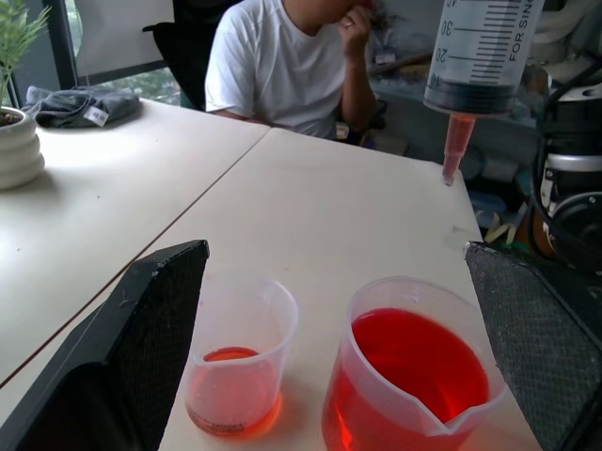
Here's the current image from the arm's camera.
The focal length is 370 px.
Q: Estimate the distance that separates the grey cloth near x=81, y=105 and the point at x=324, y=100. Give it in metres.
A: ~0.619 m
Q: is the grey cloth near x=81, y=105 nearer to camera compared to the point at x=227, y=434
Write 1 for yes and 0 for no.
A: 0
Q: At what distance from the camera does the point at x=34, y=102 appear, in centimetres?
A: ~62.5 cm
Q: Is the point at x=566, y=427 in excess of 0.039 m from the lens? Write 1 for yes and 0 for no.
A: 1
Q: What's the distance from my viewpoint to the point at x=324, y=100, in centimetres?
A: ~103.6 cm
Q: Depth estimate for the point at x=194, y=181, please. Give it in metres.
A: ~0.521 m
